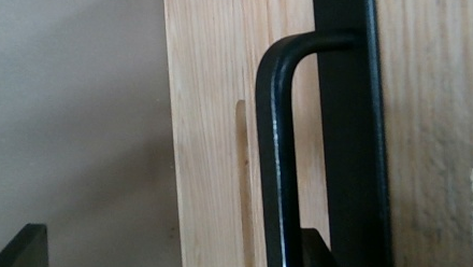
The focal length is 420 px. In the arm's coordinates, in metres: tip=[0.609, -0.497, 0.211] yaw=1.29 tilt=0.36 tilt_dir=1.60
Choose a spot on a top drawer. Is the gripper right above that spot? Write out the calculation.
Top drawer: at (388, 84)
Going straight down, the gripper lands at: (100, 126)
Error right in the picture ≈ 0.059 m
Error up in the picture ≈ 0.051 m
Picture right, in the arm's axes = (cos(yaw), sin(yaw)) = (cos(1.29), sin(1.29)) = (0.277, 0.961)
Picture up, in the arm's axes = (-sin(yaw), cos(yaw)) = (-0.961, 0.277)
Move = error right * picture right + error up * picture up = 0.059 * (0.277, 0.961) + 0.051 * (-0.961, 0.277) = (-0.033, 0.071) m
Target = tip + move = (0.609, -0.497) + (-0.033, 0.071) = (0.576, -0.426) m
Length of the move = sqrt((-0.033)^2 + 0.071^2) = 0.078 m
Lined up (within 0.02 m)? 0.078 >= 0.02, so no
